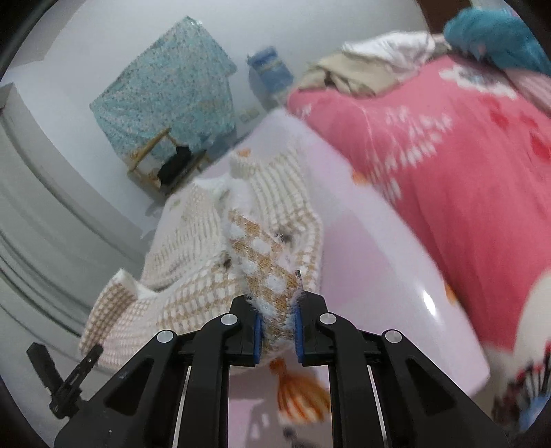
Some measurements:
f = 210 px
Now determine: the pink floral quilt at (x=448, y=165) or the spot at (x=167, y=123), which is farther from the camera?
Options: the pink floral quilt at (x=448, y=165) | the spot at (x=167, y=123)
the spot at (x=167, y=123)
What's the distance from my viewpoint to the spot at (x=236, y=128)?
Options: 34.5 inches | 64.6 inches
64.6 inches
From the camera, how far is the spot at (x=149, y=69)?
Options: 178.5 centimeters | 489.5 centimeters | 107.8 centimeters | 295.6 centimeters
107.8 centimeters
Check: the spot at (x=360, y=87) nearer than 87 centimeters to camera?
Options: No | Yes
Yes
